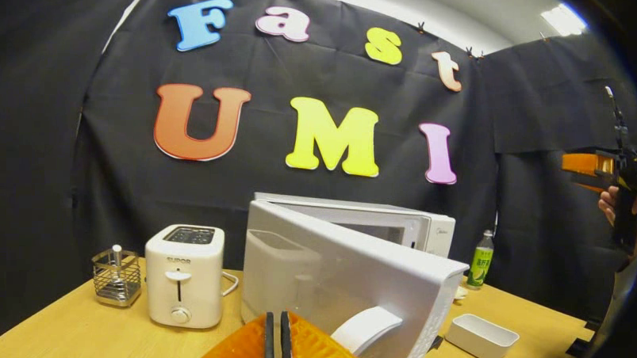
Between the surface at x=285, y=222 and the surface at x=184, y=301, which is at greater depth?
Answer:
surface at x=184, y=301
Give the depth of the surface at x=144, y=165 relative to the camera. In mm, please.
Answer:
648
From the camera, how far is the surface at x=162, y=135? In mm, please.
Answer:
676
Please tell me the depth of the surface at x=365, y=174 as seen from the camera. In mm, please.
Answer:
896
How far back from the lens is the surface at x=331, y=178? In mm, please.
Answer:
866
Q: distance between the surface at x=365, y=174 and the surface at x=162, y=135? In mm, please.
Answer:
699
Quick one: depth of the surface at x=441, y=344? In mm, please.
Answer:
311
